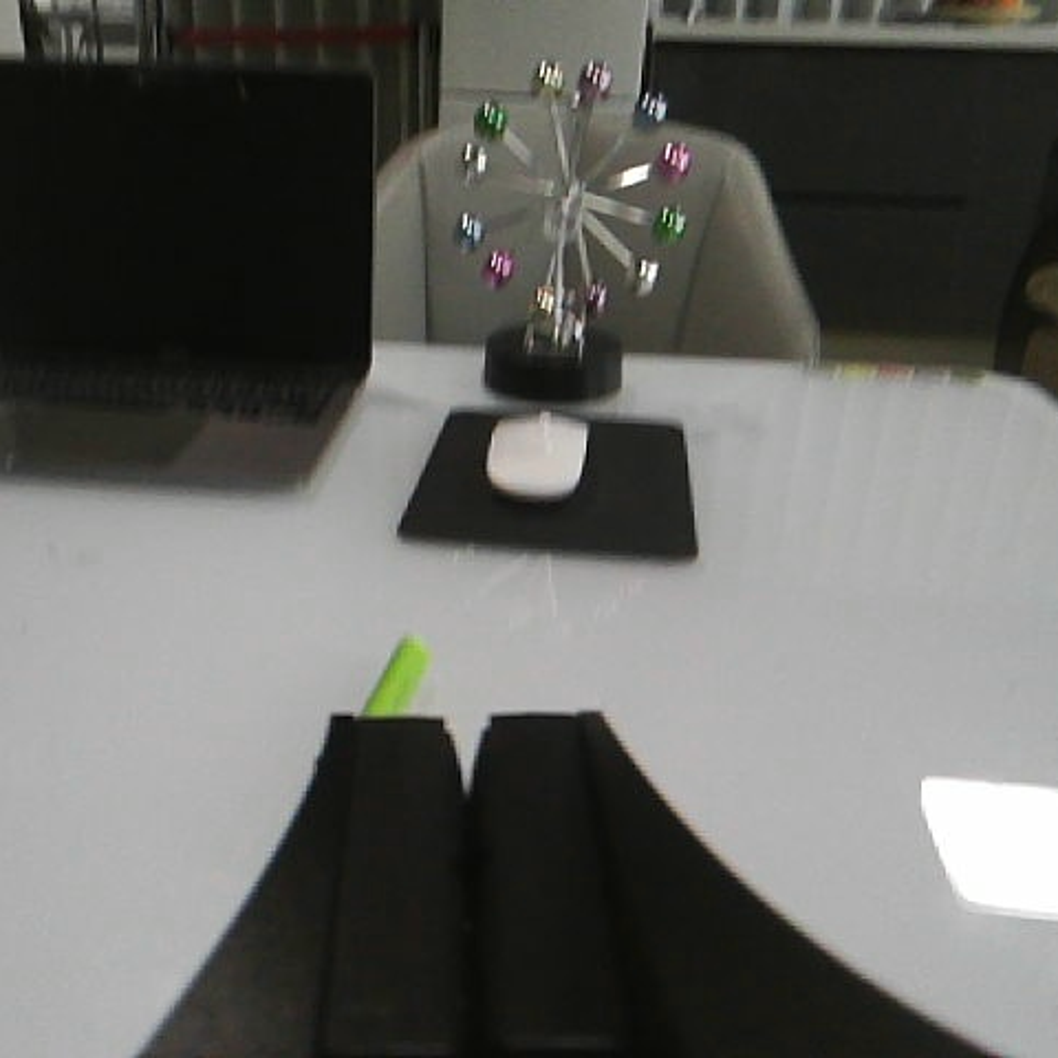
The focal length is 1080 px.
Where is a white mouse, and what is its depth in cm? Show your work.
Pixel: (536, 452)
Opposite edges: (488, 450), (582, 461)
Apparent size = sqrt((582 - 488)^2 + (461 - 450)^2) = 95 px
Physical size: about 5.6 cm
Distance from the camera = focal length * physical size / apparent size = 1080 * 5.6 / 95 = 63.7 cm
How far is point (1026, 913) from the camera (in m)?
0.36
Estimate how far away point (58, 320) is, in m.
0.84
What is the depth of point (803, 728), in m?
0.45
